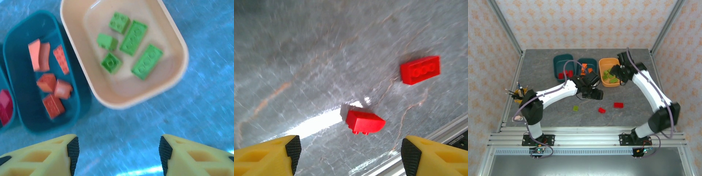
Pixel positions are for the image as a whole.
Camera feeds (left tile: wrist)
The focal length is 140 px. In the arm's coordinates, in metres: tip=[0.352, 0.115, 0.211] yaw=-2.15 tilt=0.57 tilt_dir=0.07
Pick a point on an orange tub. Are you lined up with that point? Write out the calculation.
Orange tub: pixel (117, 91)
Where the gripper would land: (155, 104)
Offset right in the image ≈ -0.077 m
Offset up in the image ≈ 0.023 m
Image right, in the arm's axes = (cos(yaw), sin(yaw)) = (cos(-2.15), sin(-2.15)) = (-0.547, -0.837)
Image up, in the arm's axes = (-sin(yaw), cos(yaw)) = (0.837, -0.547)
Move = offset right × image right + offset up × image up = -0.077 × (-0.547, -0.837) + 0.023 × (0.837, -0.547) = (0.061, 0.052) m
New position = tip + move = (0.352, 0.115) + (0.061, 0.052) = (0.413, 0.167) m
Distance to move = √(0.061² + 0.052²) = 0.080 m
Lined up (within 0.02 m)? 0.080 ≥ 0.02, so no
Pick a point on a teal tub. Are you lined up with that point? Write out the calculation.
Teal tub: pixel (27, 97)
Where the gripper would land: (155, 104)
Offset right in the image ≈ -0.292 m
Offset up in the image ≈ 0.008 m
Image right, in the arm's axes = (cos(yaw), sin(yaw)) = (cos(-2.15), sin(-2.15)) = (-0.547, -0.837)
Image up, in the arm's axes = (-sin(yaw), cos(yaw)) = (0.837, -0.547)
Move = offset right × image right + offset up × image up = -0.292 × (-0.547, -0.837) + 0.008 × (0.837, -0.547) = (0.166, 0.240) m
New position = tip + move = (0.352, 0.115) + (0.166, 0.240) = (0.518, 0.355) m
Distance to move = √(0.166² + 0.240²) = 0.292 m
Lined up (within 0.02 m)? 0.292 ≥ 0.02, so no
